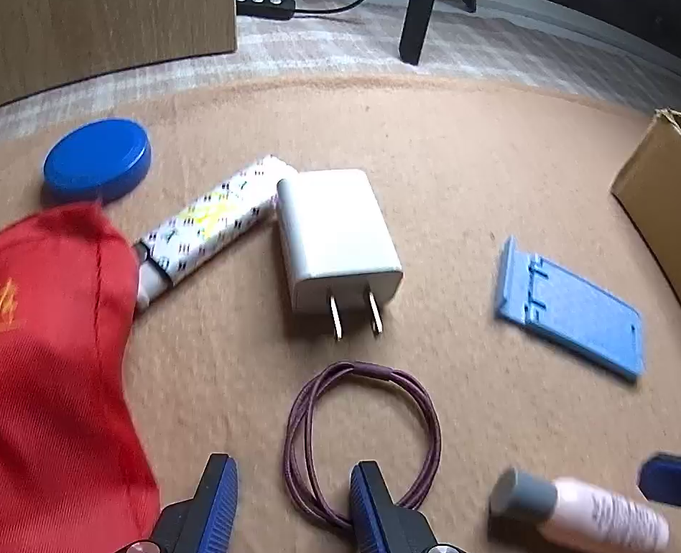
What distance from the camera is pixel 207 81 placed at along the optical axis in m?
0.232

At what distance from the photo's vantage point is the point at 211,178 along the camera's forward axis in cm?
18.1

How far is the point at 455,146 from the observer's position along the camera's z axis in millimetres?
218

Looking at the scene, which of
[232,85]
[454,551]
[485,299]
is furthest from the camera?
[232,85]

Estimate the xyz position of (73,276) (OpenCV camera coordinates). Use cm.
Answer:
(-6.8, -0.2, 10.0)

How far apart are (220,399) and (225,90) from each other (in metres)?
0.163

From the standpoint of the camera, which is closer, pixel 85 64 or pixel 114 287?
pixel 114 287

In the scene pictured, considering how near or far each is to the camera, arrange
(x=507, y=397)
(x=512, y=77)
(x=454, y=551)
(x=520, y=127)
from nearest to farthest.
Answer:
1. (x=454, y=551)
2. (x=507, y=397)
3. (x=520, y=127)
4. (x=512, y=77)

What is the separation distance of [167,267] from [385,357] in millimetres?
79

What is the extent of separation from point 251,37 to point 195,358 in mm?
237

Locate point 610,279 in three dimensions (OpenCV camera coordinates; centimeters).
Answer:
(13.2, -0.4, 18.6)

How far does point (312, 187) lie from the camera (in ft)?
0.503

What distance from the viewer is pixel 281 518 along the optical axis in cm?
11.0

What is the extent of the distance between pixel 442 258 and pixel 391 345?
0.150 ft

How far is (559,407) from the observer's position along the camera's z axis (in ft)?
0.472

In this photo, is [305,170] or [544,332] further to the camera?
[305,170]

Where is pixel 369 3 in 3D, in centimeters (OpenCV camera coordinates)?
(3.2, -24.3, 33.7)

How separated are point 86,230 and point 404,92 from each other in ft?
0.641

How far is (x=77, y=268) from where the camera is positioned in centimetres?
10.2

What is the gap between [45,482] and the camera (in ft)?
0.247

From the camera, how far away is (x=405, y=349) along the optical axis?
0.147m

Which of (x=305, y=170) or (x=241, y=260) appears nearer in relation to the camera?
(x=241, y=260)

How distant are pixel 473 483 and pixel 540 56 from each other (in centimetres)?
37.9
